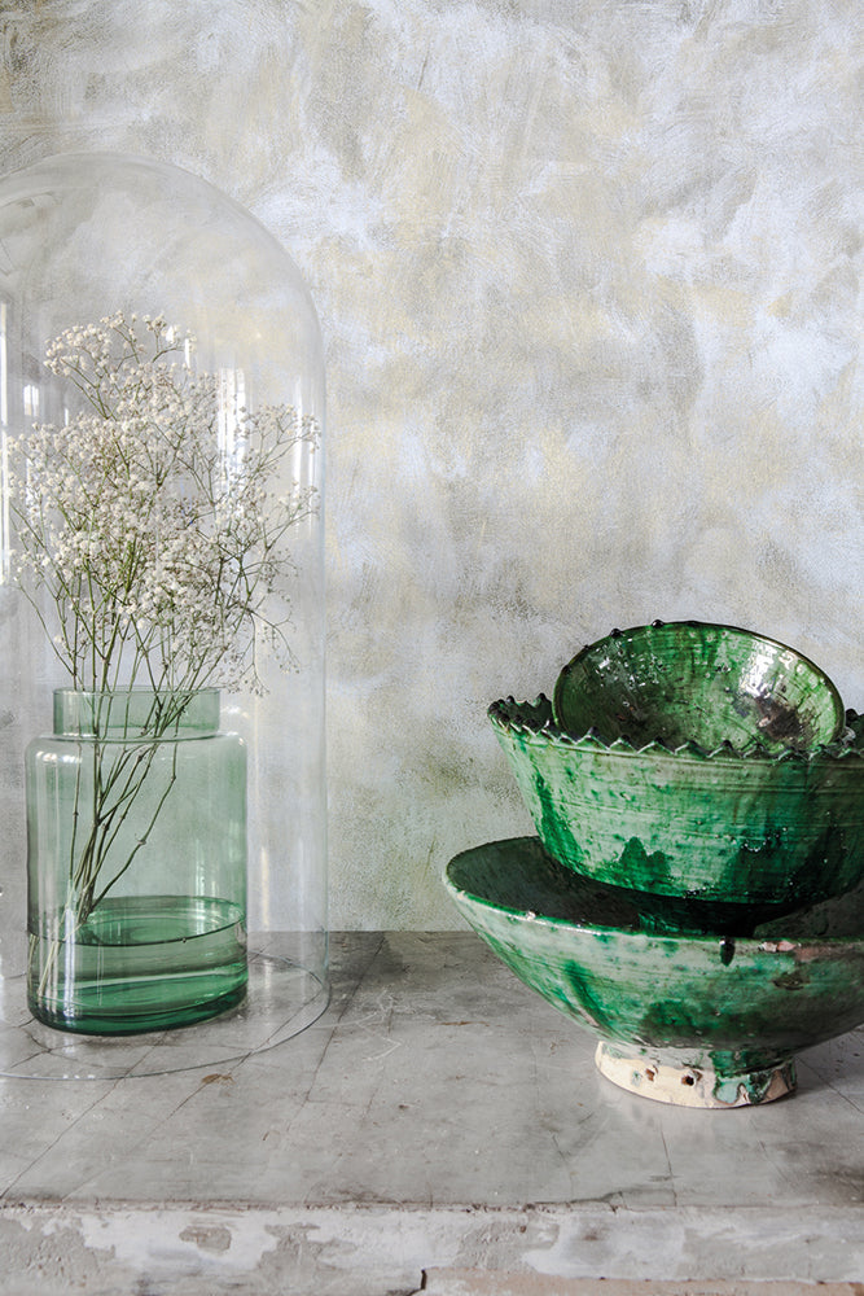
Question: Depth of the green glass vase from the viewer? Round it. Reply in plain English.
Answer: Relative to the camera, the green glass vase sits at a depth of 40 in.

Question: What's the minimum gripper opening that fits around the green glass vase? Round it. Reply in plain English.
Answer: In reality, the green glass vase is 5 in wide.

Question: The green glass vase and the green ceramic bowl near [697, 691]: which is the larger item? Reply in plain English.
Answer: In reality, between the green glass vase and the green ceramic bowl near [697, 691], the bigger object is the green glass vase.

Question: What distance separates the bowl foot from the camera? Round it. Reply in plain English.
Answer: The depth of the bowl foot is 36 in.

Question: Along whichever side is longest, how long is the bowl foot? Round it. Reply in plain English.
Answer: Lengthwise, the bowl foot comes in at around 4 in.

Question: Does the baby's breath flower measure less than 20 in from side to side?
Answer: Yes

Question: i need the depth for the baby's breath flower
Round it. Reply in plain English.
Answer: From where the picture was taken, the baby's breath flower is about 40 in away.

